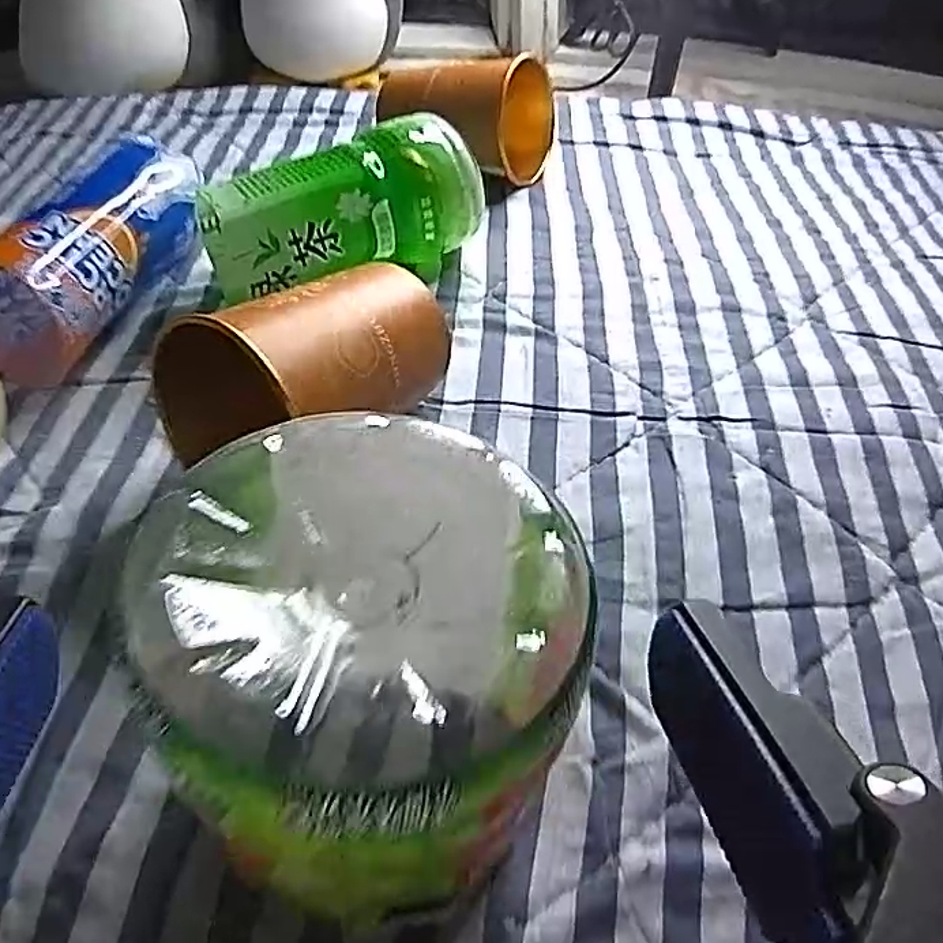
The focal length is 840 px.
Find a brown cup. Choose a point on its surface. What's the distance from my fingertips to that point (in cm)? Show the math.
Where the fingertips would meet: at (357, 607), depth ~ 12.9 cm
Brown cup: at (364, 338), depth ~ 26.8 cm
Ahead = object depth - fingertip depth = 26.8 - 12.9 = 13.9 cm
Right of the fingertips ~ 0.3 cm
Down from the fingertips ~ -4.8 cm
Distance = sqrt(ahead**2 + right**2 + down**2) = sqrt(13.9**2 + 0.3**2 + (-4.8)**2) = 14.7 cm
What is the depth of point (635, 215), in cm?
42.9
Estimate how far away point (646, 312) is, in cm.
35.9
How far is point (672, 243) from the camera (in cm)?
40.4
